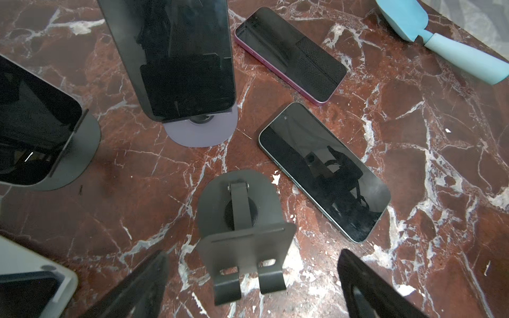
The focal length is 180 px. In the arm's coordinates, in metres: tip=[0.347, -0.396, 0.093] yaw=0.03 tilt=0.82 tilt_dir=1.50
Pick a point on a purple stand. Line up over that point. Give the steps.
Purple stand: pixel (201, 134)
Where the gripper would land: (244, 245)
Error right in the image ≈ -0.049 m
Error up in the image ≈ 0.105 m
Image right, in the arm's axes = (cos(yaw), sin(yaw)) = (cos(0.03), sin(0.03)) = (1.000, 0.030)
Image up, in the arm's axes = (-sin(yaw), cos(yaw)) = (-0.030, 1.000)
Move = error right × image right + error up × image up = -0.049 × (1.000, 0.030) + 0.105 × (-0.030, 1.000) = (-0.052, 0.104) m
Goal = tip + move = (0.347, -0.396) + (-0.052, 0.104) = (0.295, -0.292) m
Length of the move = √((-0.052)² + 0.104²) = 0.116 m
Lined up before moving (within 0.02 m)? 0.116 ≥ 0.02, so no
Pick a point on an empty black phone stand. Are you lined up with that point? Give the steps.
Empty black phone stand: pixel (242, 217)
Where the gripper would land: (244, 245)
Error right in the image ≈ -0.003 m
Error up in the image ≈ 0.022 m
Image right, in the arm's axes = (cos(yaw), sin(yaw)) = (cos(0.03), sin(0.03)) = (1.000, 0.030)
Image up, in the arm's axes = (-sin(yaw), cos(yaw)) = (-0.030, 1.000)
Move = error right × image right + error up × image up = -0.003 × (1.000, 0.030) + 0.022 × (-0.030, 1.000) = (-0.004, 0.022) m
Goal = tip + move = (0.347, -0.396) + (-0.004, 0.022) = (0.343, -0.374) m
Length of the move = √((-0.004)² + 0.022²) = 0.022 m
Lined up (within 0.02 m)? 0.022 ≥ 0.02, so no
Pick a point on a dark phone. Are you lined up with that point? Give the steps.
Dark phone: pixel (325, 170)
Where the gripper would land: (244, 245)
Error right in the image ≈ 0.086 m
Error up in the image ≈ 0.068 m
Image right, in the arm's axes = (cos(yaw), sin(yaw)) = (cos(0.03), sin(0.03)) = (1.000, 0.030)
Image up, in the arm's axes = (-sin(yaw), cos(yaw)) = (-0.030, 1.000)
Move = error right × image right + error up × image up = 0.086 × (1.000, 0.030) + 0.068 × (-0.030, 1.000) = (0.084, 0.071) m
Goal = tip + move = (0.347, -0.396) + (0.084, 0.071) = (0.431, -0.325) m
Length of the move = √(0.084² + 0.071²) = 0.110 m
Lined up (within 0.02 m)? 0.110 ≥ 0.02, so no
